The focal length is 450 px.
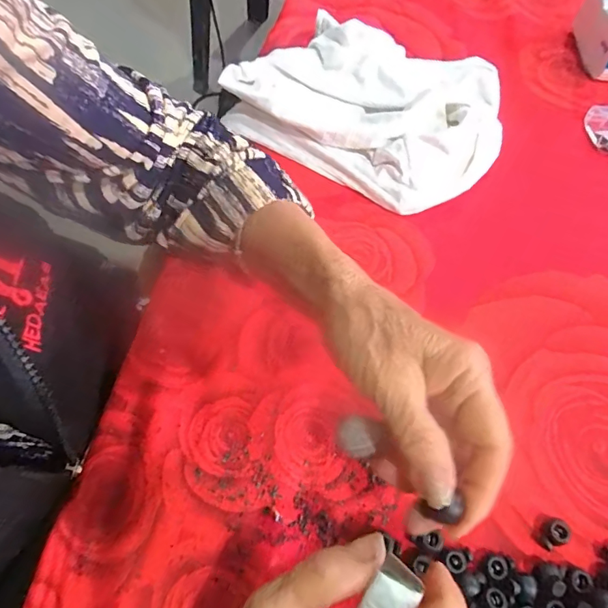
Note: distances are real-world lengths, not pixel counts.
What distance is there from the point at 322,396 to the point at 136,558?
14.2cm

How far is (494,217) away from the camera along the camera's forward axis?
14.59 inches

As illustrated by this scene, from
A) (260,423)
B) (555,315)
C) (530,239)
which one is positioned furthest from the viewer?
(530,239)

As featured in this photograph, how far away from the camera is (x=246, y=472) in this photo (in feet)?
0.877

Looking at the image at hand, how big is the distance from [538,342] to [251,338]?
0.678 ft

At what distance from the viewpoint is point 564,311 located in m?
0.322

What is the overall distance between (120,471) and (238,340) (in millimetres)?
110

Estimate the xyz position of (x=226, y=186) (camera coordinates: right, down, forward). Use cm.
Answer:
(-4.8, -7.1, 28.8)

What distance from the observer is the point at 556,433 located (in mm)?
278

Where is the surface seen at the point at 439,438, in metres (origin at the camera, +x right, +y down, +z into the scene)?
(0.059, 0.059, 0.186)

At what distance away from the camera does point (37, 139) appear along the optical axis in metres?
0.242

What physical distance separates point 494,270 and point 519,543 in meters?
0.194

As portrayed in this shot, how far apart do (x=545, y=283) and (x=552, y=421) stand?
11.0 cm

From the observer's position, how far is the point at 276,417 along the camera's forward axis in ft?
0.941

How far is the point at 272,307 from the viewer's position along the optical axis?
1.075 ft

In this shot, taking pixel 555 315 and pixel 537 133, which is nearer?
pixel 555 315

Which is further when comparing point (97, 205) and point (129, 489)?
point (97, 205)

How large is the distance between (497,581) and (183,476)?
0.191m

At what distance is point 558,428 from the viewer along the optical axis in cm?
28.0

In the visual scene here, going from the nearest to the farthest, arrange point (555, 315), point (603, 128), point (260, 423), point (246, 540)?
point (246, 540), point (260, 423), point (555, 315), point (603, 128)

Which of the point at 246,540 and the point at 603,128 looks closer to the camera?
the point at 246,540

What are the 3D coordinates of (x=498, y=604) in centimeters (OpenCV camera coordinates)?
(10.6, 16.4, 22.3)

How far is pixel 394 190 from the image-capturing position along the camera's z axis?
1.205 ft
